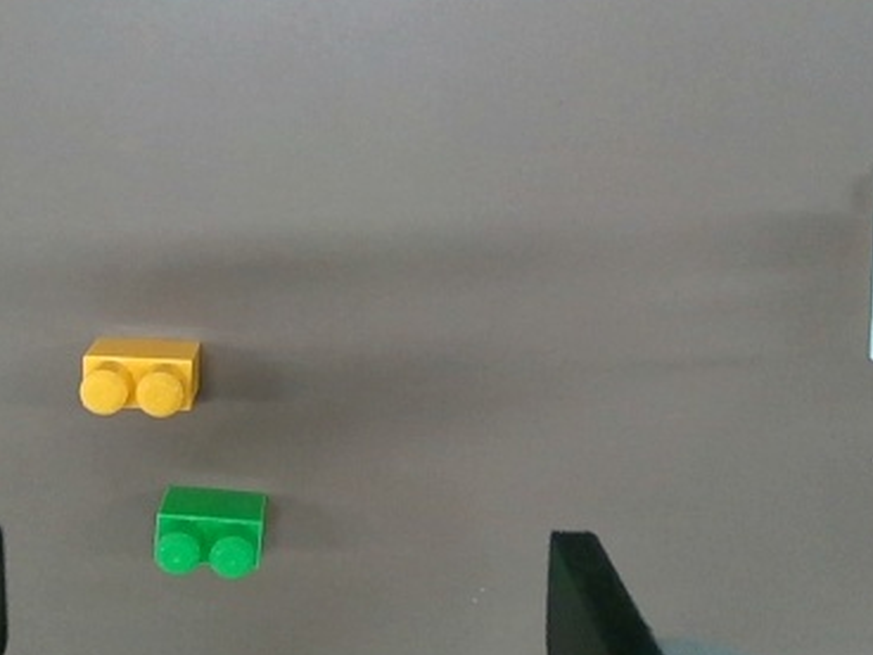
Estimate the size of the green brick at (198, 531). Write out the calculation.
Real size ≈ 6.1 cm
Edge pixels: (158, 528), (262, 537)
Size in pixels = sqrt((262 - 158)^2 + (537 - 528)^2) = 104 px
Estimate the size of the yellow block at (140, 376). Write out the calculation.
Real size ≈ 6.5 cm
Edge pixels: (82, 374), (198, 379)
Size in pixels = sqrt((198 - 82)^2 + (379 - 374)^2) = 116 px
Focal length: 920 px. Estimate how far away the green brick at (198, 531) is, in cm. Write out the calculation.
Depth = focal length * real size / size in pixels = 920 * 6.1 / 104 = 54.0 cm
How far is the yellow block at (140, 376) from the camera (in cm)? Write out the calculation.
Depth = focal length * real size / size in pixels = 920 * 6.5 / 116 = 51.6 cm
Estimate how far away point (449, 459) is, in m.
0.584
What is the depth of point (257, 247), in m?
0.558
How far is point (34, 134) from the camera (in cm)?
54.3
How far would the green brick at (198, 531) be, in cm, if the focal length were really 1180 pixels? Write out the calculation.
Depth = focal length * real size / size in pixels = 1180 * 6.1 / 104 = 69.2 cm
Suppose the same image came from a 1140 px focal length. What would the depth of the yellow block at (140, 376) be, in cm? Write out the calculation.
Depth = focal length * real size / size in pixels = 1140 * 6.5 / 116 = 63.9 cm
